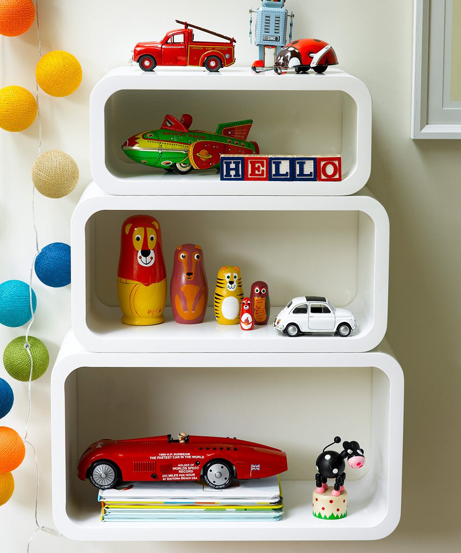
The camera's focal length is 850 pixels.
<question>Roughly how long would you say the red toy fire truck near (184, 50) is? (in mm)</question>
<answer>close to 127mm</answer>
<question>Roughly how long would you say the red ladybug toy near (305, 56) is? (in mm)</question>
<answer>close to 75mm</answer>
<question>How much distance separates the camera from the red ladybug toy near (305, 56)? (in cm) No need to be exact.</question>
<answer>I'd estimate 106cm.</answer>
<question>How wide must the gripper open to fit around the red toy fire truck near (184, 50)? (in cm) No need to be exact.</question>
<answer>It measures about 5cm.</answer>
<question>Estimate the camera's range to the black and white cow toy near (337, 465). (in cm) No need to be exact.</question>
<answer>The black and white cow toy near (337, 465) sits about 113cm away.</answer>
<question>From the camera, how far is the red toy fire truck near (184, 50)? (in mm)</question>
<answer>Looks like 1078mm.</answer>
